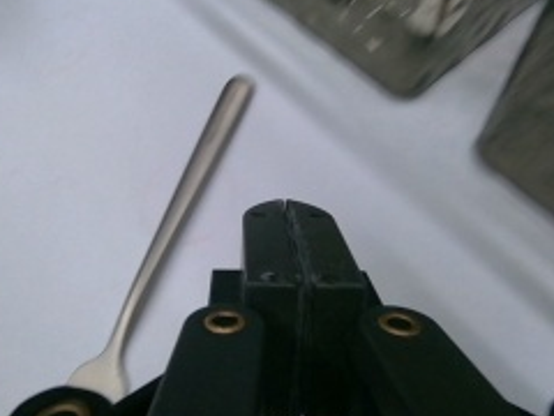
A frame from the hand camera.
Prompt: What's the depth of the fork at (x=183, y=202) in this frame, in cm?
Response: 19.9 centimeters

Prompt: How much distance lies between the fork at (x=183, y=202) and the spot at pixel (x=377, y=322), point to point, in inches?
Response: 5.5 inches

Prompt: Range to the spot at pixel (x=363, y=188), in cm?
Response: 19.8 centimeters

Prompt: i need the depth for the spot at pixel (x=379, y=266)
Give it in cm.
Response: 18.3 centimeters

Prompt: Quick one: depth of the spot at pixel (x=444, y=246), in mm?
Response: 185 millimeters

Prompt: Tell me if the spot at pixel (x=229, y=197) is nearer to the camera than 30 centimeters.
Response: yep

